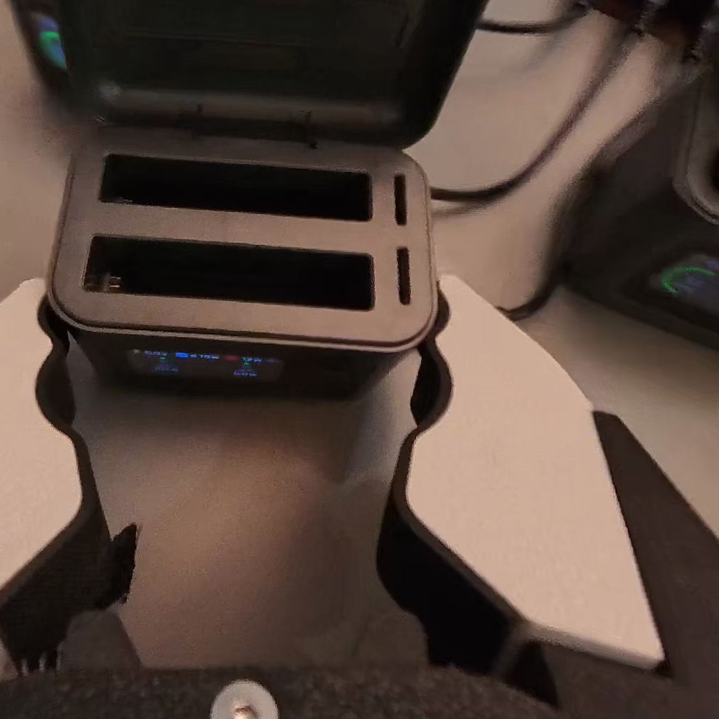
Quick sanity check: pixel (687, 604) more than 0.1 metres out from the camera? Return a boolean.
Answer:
False
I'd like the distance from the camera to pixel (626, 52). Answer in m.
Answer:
0.208 metres
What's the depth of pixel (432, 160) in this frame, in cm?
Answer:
18.8 centimetres
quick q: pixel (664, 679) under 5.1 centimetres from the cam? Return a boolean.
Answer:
False
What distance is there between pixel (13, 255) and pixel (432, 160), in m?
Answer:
0.132 metres
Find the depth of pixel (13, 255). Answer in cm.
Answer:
14.6 centimetres
